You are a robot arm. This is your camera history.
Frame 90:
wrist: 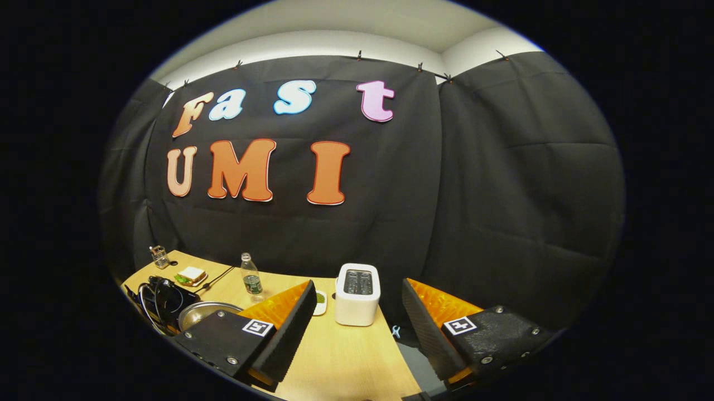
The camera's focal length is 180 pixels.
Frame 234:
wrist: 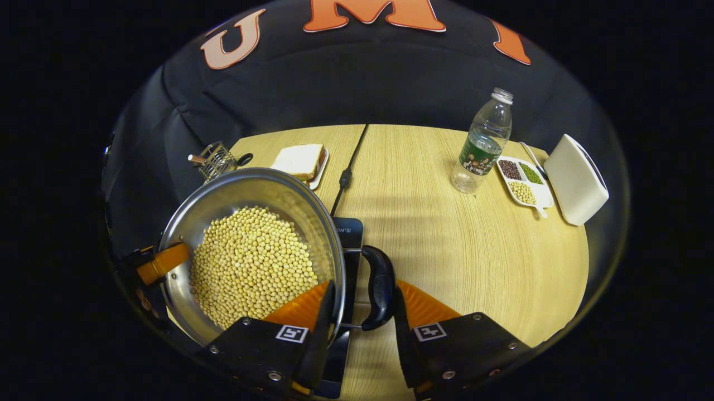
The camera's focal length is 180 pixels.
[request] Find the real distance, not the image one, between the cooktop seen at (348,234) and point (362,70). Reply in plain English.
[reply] Around 37.7 cm, point to point.
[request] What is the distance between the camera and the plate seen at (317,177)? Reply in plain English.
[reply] I'd say 28.5 cm.
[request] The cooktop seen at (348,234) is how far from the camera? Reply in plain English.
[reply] 21.3 cm or so.
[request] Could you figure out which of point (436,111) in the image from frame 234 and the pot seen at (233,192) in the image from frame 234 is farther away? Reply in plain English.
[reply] Point (436,111) in the image from frame 234, by depth.
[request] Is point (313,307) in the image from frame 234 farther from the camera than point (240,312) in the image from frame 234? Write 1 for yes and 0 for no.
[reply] 0
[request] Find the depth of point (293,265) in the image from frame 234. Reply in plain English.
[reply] It's roughly 17.5 cm from the lens.
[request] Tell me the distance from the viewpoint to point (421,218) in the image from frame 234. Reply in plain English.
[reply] Approximately 22.6 cm.
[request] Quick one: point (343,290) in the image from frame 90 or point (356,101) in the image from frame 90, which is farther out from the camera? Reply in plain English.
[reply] That's point (356,101) in the image from frame 90.
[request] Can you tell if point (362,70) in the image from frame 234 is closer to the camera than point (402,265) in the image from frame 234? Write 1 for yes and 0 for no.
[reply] 0
